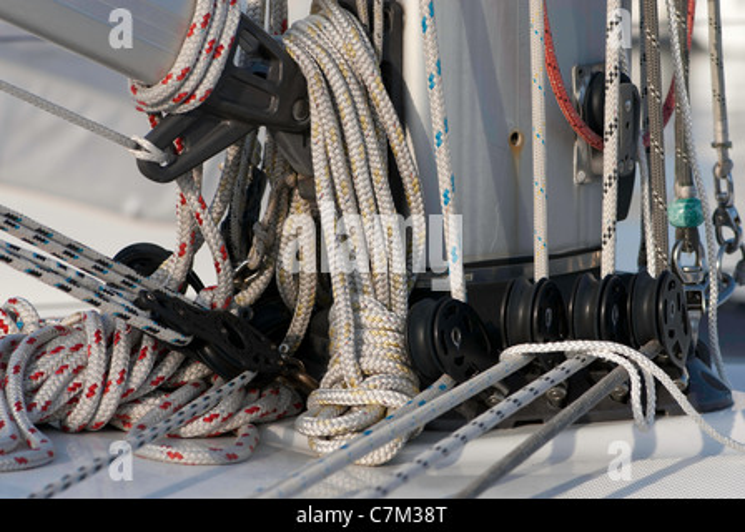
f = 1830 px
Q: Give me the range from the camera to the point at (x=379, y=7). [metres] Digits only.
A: 1.37
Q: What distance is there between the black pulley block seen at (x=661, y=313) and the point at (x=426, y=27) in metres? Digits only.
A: 0.27
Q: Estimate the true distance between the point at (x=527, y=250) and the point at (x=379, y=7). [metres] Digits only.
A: 0.22
